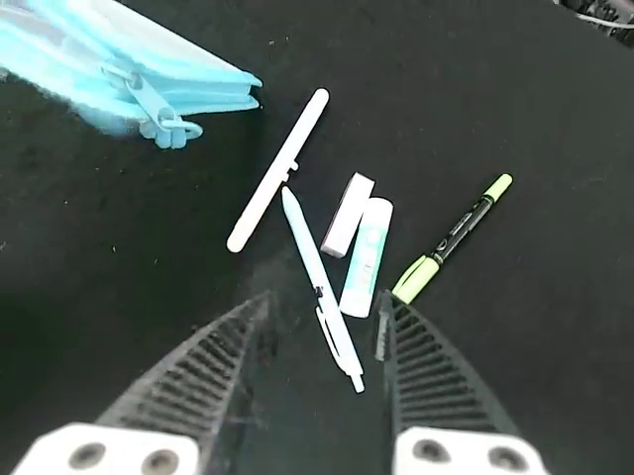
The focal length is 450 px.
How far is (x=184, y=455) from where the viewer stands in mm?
71

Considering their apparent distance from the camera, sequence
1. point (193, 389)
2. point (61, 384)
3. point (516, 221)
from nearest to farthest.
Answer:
point (193, 389), point (61, 384), point (516, 221)

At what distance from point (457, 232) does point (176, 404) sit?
255 millimetres

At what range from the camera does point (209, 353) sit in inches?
3.92

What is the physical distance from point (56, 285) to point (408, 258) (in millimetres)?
228

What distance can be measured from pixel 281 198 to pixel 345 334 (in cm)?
10.2

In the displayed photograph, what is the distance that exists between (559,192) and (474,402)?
1.019 feet

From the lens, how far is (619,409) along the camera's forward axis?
313mm

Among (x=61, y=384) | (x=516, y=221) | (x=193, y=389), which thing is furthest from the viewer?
(x=516, y=221)

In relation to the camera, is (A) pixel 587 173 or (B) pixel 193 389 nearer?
(B) pixel 193 389

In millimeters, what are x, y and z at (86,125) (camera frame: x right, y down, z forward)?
(-154, -73, 309)

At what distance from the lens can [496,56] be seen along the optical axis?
0.371 m

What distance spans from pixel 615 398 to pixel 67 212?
392 mm

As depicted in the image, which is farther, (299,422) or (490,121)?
(490,121)

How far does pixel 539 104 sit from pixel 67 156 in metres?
0.356

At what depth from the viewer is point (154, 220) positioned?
0.977ft

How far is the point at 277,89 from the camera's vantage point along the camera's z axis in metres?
0.336

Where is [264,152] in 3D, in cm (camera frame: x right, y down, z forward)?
(-3.4, -5.6, 32.0)

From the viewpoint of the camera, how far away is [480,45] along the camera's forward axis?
0.372m

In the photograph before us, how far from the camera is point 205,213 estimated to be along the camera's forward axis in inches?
11.99

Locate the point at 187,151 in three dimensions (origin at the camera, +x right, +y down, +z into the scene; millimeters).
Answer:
(-86, -55, 314)

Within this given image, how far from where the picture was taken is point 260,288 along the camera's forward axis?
0.296 m

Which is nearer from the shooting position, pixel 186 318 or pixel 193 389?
pixel 193 389
